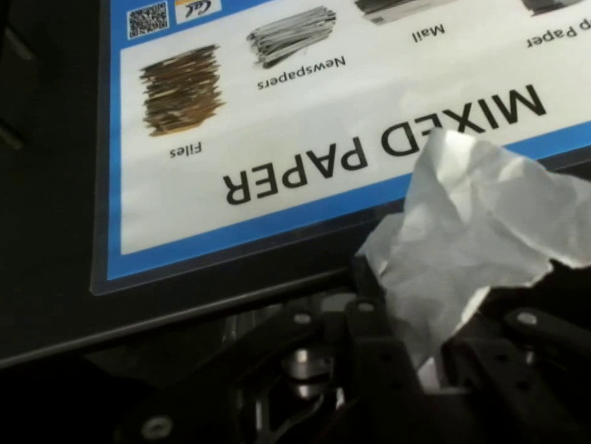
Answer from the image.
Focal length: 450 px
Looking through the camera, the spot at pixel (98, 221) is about 22.2 cm away.
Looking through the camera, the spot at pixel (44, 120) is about 26.5 cm away.
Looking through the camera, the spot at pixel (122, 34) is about 28.7 cm away.
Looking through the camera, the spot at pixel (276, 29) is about 25.6 cm away.
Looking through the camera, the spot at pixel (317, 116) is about 22.1 cm away.
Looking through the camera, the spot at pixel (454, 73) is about 21.4 cm away.
